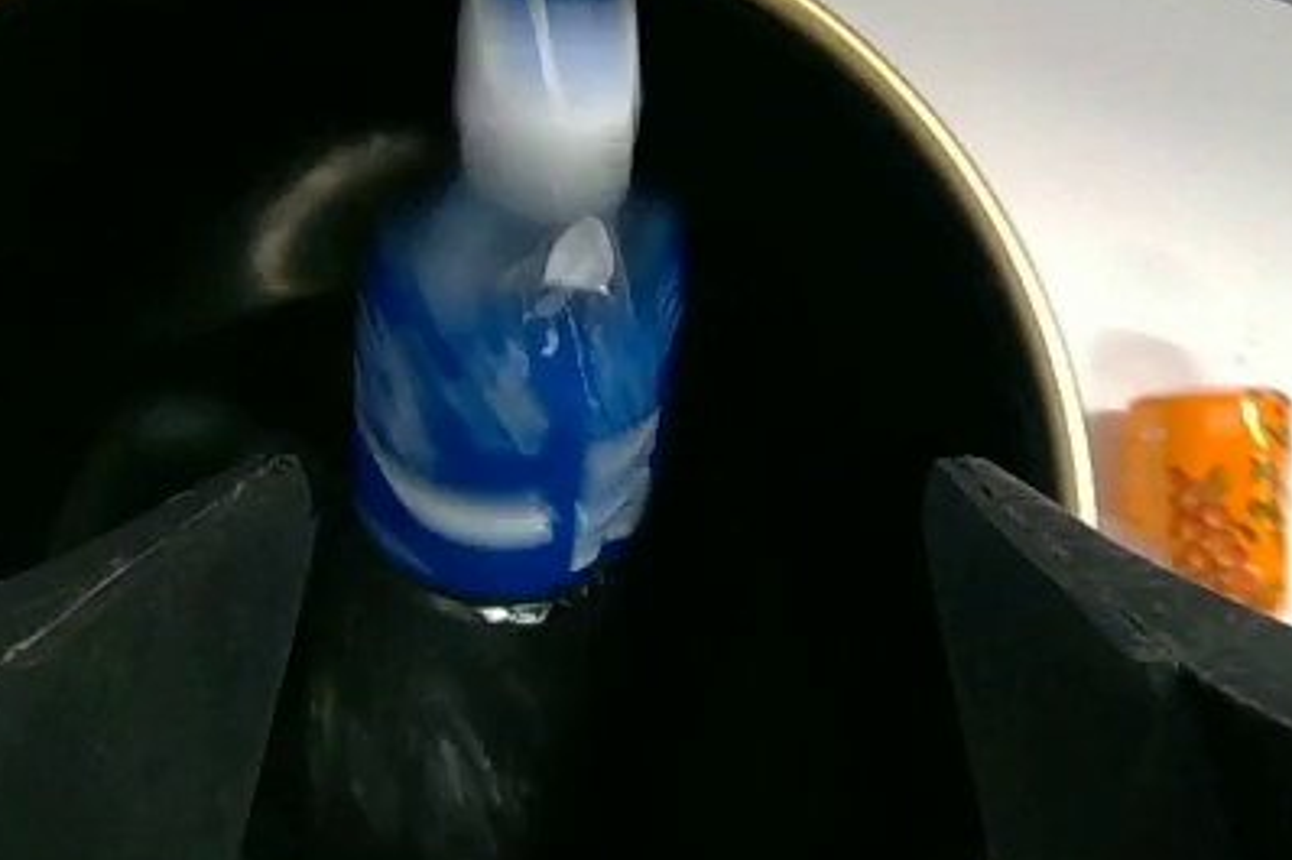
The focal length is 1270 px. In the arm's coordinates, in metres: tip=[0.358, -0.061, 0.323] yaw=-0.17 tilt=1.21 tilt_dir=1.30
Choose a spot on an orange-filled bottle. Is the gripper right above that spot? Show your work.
Orange-filled bottle: at (1205, 452)
Going straight down, the gripper lands at: (403, 658)
Gap right in the image ≈ 0.291 m
Gap up in the image ≈ 0.075 m
Image right, in the arm's axes = (cos(yaw), sin(yaw)) = (cos(-0.17), sin(-0.17)) = (0.986, -0.169)
Image up, in the arm's axes = (-sin(yaw), cos(yaw)) = (0.169, 0.986)
Move = gap right · image right + gap up · image up = 0.291 · (0.986, -0.169) + 0.075 · (0.169, 0.986) = (0.300, 0.025) m
New position = tip + move = (0.358, -0.061) + (0.300, 0.025) = (0.658, -0.036) m
Distance to move = √(0.300² + 0.025²) = 0.301 m
Lined up (within 0.02 m)? 0.301 ≥ 0.02, so no
